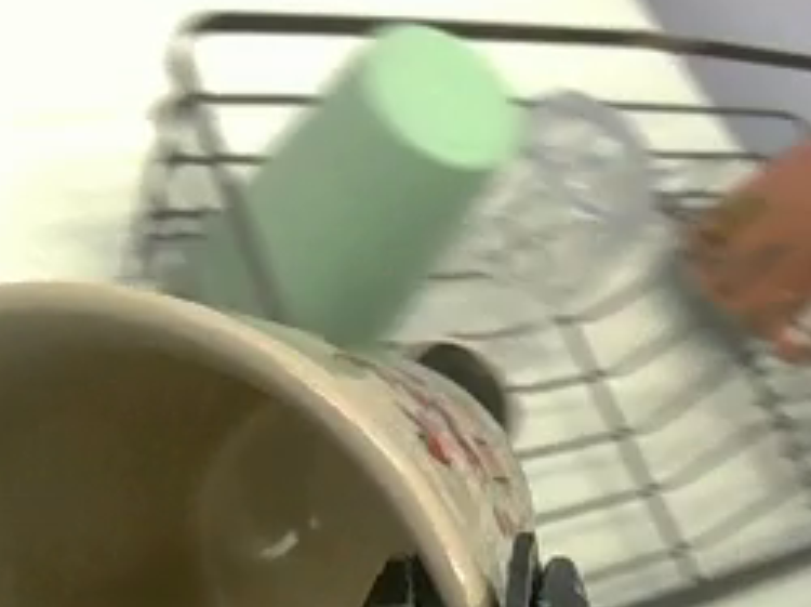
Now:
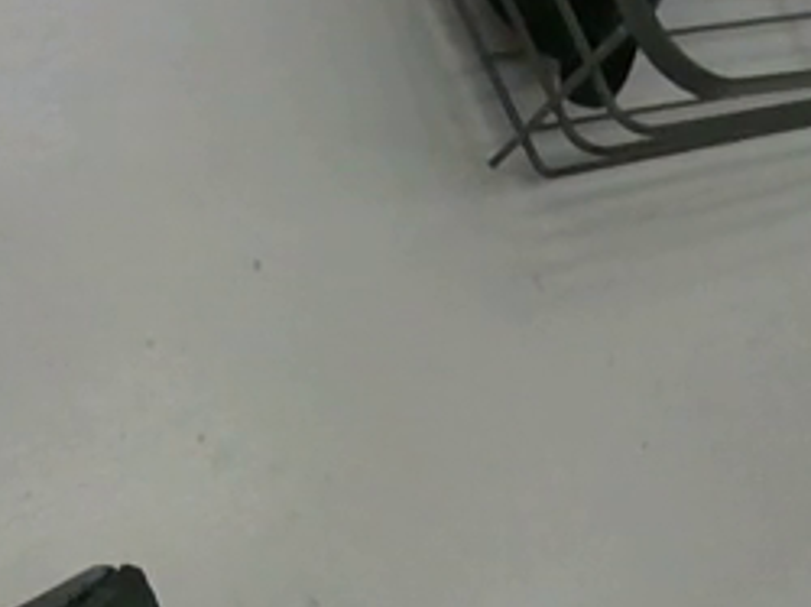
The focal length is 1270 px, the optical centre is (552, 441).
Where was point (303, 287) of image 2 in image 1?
out of view
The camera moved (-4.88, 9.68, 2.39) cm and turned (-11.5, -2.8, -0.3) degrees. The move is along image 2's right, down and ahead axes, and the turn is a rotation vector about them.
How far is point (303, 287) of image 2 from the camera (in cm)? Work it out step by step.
In image 1: out of view, so can't triangulate
Depth by eye ≈ 39.2 cm
